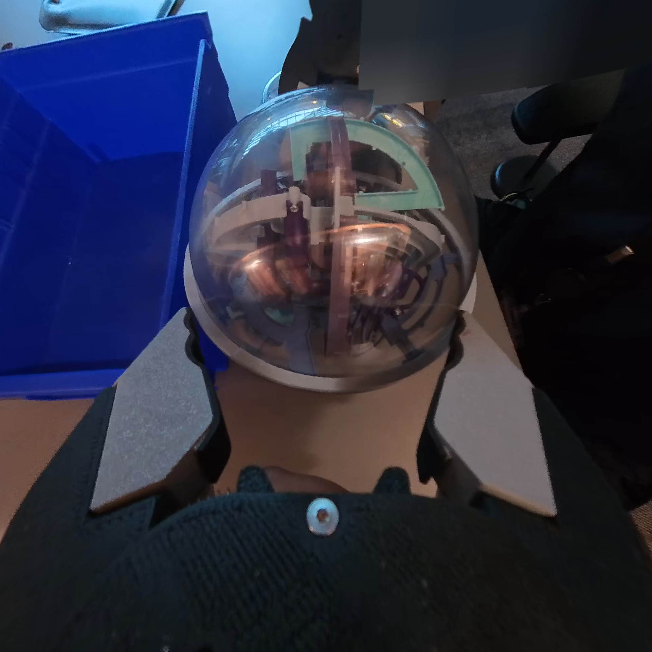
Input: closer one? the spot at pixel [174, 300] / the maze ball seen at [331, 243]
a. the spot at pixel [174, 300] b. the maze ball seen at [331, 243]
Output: b. the maze ball seen at [331, 243]
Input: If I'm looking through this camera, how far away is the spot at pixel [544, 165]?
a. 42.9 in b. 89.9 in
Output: a. 42.9 in
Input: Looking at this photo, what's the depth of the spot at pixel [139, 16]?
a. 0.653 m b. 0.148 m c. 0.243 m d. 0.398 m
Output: d. 0.398 m
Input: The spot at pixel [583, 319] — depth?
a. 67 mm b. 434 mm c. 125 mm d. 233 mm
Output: d. 233 mm
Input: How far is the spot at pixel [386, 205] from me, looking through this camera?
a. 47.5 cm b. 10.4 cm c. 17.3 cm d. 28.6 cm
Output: b. 10.4 cm
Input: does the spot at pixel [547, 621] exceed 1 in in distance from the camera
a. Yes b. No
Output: a. Yes
